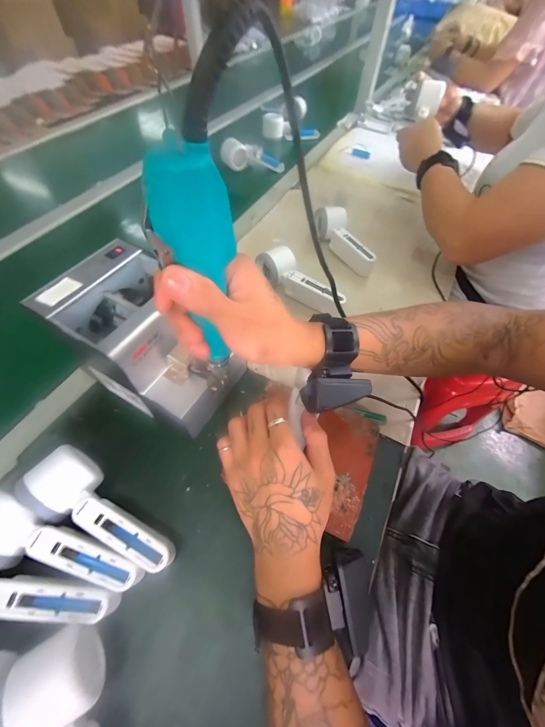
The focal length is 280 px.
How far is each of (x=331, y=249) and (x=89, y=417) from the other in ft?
1.616

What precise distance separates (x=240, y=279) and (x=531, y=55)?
156.9 centimetres

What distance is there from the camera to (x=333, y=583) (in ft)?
0.807

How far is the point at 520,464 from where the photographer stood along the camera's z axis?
1.047 m

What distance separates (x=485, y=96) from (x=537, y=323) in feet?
4.522

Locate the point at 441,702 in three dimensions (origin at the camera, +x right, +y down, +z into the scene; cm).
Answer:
(19.4, 38.9, 32.4)

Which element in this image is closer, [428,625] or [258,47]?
[428,625]

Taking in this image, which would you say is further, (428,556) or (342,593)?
(428,556)

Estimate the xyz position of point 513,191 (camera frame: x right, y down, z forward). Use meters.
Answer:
(0.355, -0.254, 0.416)

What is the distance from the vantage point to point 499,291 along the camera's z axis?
55.1 cm

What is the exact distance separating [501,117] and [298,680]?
1.060m

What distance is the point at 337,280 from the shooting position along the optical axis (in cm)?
53.5

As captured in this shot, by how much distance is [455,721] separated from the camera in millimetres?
309

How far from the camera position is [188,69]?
1.111 metres

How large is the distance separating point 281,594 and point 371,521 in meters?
0.140

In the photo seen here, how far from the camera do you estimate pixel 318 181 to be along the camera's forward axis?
2.238 feet

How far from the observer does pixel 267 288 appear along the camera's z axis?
0.222m

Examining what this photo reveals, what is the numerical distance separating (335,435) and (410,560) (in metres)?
0.223

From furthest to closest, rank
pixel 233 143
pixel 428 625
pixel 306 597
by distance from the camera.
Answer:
pixel 233 143
pixel 428 625
pixel 306 597

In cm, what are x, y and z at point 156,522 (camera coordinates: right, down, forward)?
(-12.5, 17.2, 30.6)

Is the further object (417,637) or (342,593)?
(417,637)

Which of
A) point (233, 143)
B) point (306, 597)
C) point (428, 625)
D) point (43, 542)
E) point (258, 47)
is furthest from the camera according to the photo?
point (258, 47)

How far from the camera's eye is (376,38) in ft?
2.895
